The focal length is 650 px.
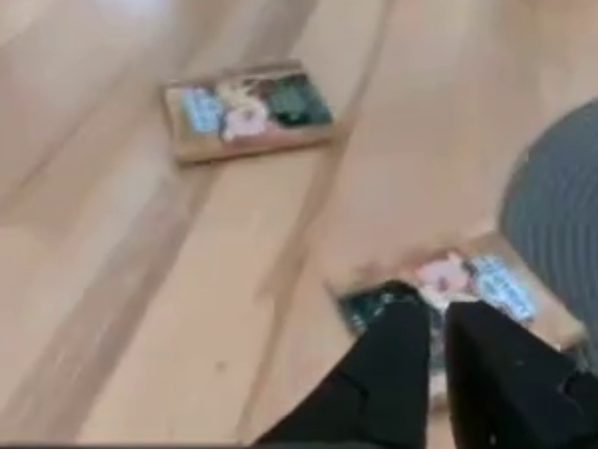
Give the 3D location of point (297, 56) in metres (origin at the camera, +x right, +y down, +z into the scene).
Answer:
(0.000, -0.093, 0.358)

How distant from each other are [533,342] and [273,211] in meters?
0.20

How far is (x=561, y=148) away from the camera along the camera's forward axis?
0.31 metres

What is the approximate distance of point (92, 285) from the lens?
0.799 feet

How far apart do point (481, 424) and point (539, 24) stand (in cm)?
37.8

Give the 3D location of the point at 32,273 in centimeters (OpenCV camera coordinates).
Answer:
(-9.5, 1.7, 24.6)

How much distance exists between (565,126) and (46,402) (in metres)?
0.26

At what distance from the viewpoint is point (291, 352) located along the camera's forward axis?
225 millimetres

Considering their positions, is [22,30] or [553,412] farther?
[22,30]

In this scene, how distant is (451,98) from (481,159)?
0.05 metres

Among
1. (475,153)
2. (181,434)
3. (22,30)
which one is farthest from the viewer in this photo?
(22,30)

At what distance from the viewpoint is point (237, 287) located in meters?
0.24

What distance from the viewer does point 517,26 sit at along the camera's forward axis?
396mm

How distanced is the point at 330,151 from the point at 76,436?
16.0 centimetres

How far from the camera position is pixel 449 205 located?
10.97 inches

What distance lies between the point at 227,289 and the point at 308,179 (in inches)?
2.69

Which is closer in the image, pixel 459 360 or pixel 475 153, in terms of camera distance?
pixel 459 360

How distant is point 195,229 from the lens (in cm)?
26.5

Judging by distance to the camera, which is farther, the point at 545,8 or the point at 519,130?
the point at 545,8

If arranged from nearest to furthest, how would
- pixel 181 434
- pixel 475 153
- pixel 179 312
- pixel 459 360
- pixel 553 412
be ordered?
pixel 553 412
pixel 459 360
pixel 181 434
pixel 179 312
pixel 475 153

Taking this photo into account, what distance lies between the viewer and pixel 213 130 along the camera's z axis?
1.001 feet

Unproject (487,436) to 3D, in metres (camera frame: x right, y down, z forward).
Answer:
(0.023, 0.026, 0.078)

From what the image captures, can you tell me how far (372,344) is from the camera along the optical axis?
0.08 m
